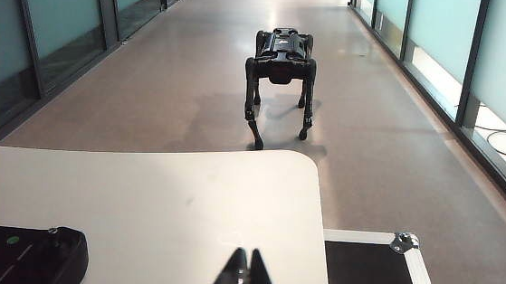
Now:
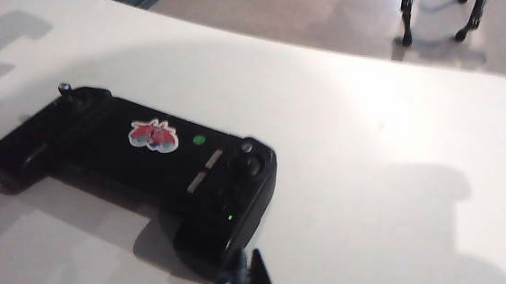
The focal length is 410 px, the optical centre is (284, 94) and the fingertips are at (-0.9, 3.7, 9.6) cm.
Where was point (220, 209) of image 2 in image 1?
out of view
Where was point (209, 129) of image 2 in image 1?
[22, 229]
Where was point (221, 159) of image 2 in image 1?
[31, 250]
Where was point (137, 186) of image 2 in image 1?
out of view
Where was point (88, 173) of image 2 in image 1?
out of view
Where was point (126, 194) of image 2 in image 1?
out of view
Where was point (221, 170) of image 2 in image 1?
[30, 257]
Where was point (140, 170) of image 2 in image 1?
out of view
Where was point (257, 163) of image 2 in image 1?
[67, 246]
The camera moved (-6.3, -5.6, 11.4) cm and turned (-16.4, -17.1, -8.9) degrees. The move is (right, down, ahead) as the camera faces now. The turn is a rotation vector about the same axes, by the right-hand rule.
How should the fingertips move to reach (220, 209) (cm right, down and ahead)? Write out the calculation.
Same point in image 1: out of view, so can't triangulate
Depth: about 28.4 cm
Right of the camera = (x - centre x) * depth / focal length = (220 - 284) * 28.4 / 410 = -4.4 cm
Down from the camera = (y - centre y) * depth / focal length = (209 - 94) * 28.4 / 410 = 8.0 cm
From the fingertips = (right, down, depth) - fingertips = (-4.4, 8.0, 28.4) - (-0.9, 3.7, 9.6) = (-3.5, 4.3, 18.8) cm
Would the fingertips close on that exact spot? no
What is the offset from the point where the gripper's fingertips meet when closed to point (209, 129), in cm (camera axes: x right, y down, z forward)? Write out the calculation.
Same point in image 1: (22, 229)
Lens distortion: small
With the camera's turn undone = (22, 229) rotated by (16.4, 17.1, 8.9) degrees = (170, 72)
Parallax in y = 72 - 129 = -57 px
Pixels from centre = 72 - 94 = -22 px
Depth = (focal length * move down - pixels from centre * move ahead) / parallax = (410 * (-5.6) - (-22) * 11.4) / (-57) = (-2296 - (-250.8)) / (-57) = -2045.2 / (-57) = 35.9 cm
Right of the camera = (x - centre x) * depth / focal length = (209 - 284) * 35.9 / 410 = -6.6 cm
Down from the camera = (y - centre y) * depth / focal length = (129 - 94) * 35.9 / 410 = 3.1 cm
From the fingertips = (right, down, depth) - fingertips = (-6.6, 3.1, 35.9) - (-0.9, 3.7, 9.6) = (-5.7, -0.6, 26.3) cm
Would the fingertips close on that exact spot? no
